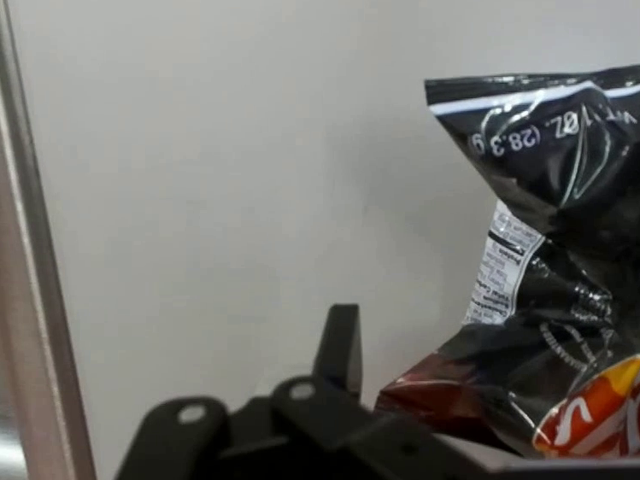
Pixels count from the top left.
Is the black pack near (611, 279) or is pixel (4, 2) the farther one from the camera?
pixel (4, 2)
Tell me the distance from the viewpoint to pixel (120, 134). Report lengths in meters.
roughly 0.242 m
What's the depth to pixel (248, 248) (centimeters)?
roughly 24.5 cm
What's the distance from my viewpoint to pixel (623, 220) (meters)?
roughly 0.144 m
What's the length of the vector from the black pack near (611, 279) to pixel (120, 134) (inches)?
roughly 7.0 in
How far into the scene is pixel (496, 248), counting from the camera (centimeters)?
roughly 20.7 cm
